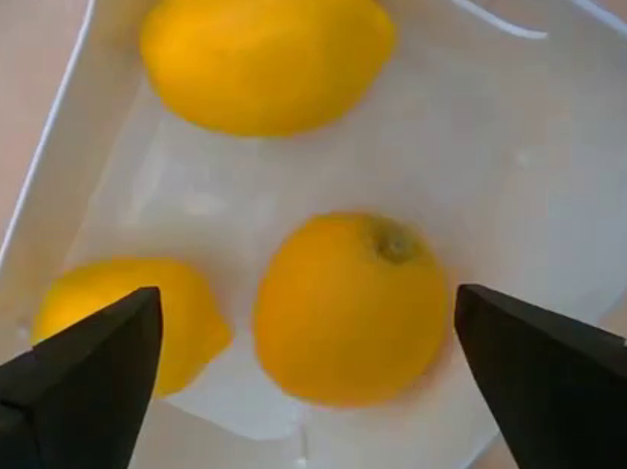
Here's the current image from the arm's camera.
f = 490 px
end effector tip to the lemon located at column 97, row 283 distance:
7.4cm
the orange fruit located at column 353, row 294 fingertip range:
4.3cm
